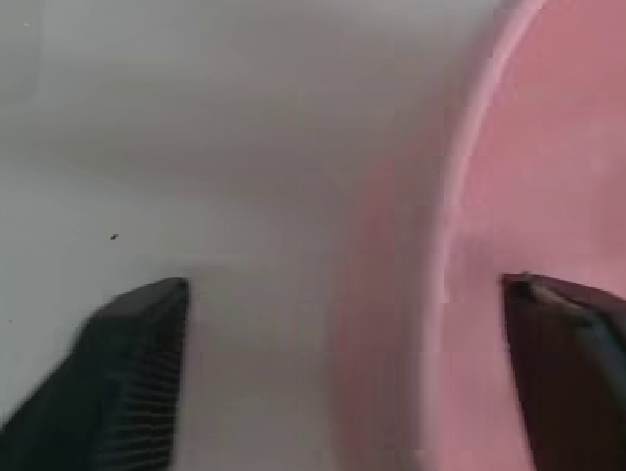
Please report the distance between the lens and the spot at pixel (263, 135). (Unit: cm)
Depth: 11.9 cm.
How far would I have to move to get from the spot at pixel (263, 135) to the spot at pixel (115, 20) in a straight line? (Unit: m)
~0.035 m
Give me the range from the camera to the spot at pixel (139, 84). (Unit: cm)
I'd say 11.1 cm.
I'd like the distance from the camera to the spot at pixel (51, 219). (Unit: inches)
Depth: 4.1 in.
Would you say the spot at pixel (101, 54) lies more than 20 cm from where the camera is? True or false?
False
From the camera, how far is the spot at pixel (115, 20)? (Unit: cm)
About 11.0 cm from the camera.
